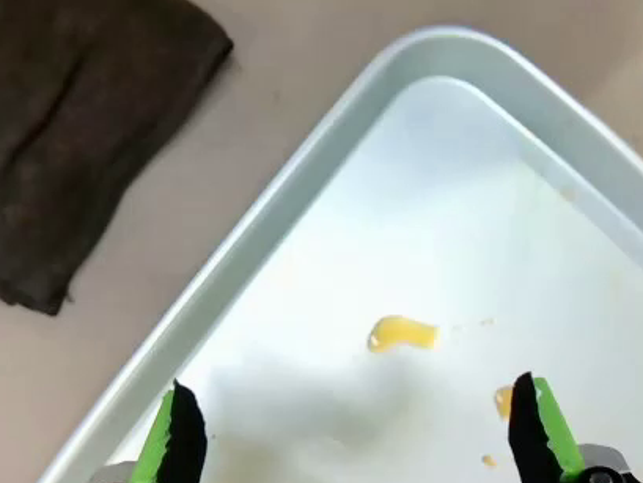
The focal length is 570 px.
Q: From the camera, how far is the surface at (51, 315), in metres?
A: 0.23
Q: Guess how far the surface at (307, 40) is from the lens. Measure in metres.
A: 0.27
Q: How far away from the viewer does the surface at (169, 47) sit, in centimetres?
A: 24
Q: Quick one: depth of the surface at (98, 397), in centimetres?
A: 23
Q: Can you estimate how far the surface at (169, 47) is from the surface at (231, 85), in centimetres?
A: 3
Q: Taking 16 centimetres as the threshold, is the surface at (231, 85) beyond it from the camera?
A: Yes
